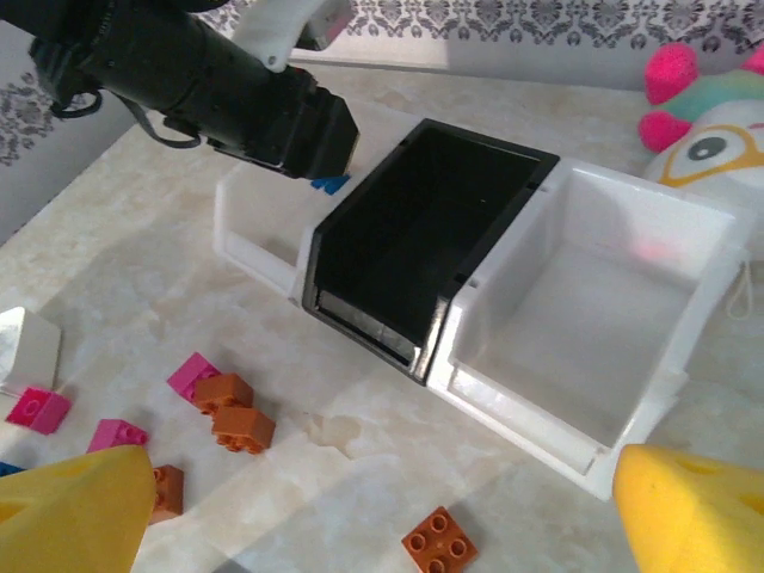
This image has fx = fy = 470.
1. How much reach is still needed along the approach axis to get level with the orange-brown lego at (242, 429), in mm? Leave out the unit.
177
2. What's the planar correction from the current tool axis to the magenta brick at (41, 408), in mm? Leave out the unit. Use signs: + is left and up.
281, -182
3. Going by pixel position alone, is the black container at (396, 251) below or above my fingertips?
above
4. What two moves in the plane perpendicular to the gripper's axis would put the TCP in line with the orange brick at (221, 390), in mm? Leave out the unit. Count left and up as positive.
116, -139
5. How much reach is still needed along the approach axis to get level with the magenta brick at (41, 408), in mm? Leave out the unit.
236
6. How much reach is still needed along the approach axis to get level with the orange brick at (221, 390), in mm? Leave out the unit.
205
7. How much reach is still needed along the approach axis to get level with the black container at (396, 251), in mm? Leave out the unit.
318
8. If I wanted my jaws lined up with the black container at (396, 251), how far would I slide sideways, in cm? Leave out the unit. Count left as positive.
-1.4
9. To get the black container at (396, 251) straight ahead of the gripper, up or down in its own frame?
down
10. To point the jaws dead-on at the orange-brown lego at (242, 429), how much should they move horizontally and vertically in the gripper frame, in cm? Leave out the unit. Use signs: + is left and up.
9.4, -15.0
